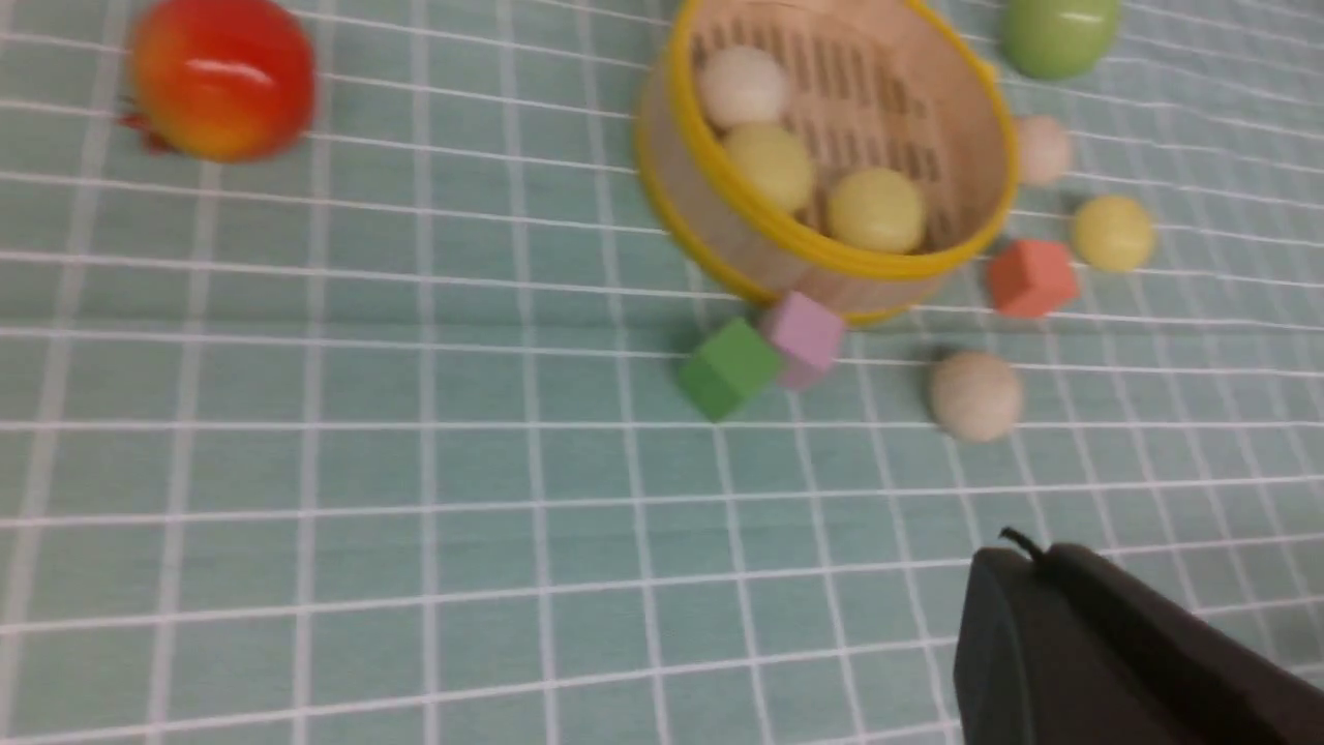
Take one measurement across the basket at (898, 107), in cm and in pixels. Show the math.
True size ≈ 22.3 cm
Edge pixels: (638, 162), (1016, 162)
Apparent size = 1016 - 638 = 378 px
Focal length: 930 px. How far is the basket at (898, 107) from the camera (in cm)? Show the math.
Distance from the camera = focal length × true size / apparent size = 930 × 22.3 / 378 = 54.9 cm
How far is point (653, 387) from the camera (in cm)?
47.7
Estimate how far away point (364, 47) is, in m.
0.500
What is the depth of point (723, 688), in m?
0.424
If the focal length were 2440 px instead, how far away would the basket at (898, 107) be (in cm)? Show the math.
Distance from the camera = focal length × true size / apparent size = 2440 × 22.3 / 378 = 143.9 cm
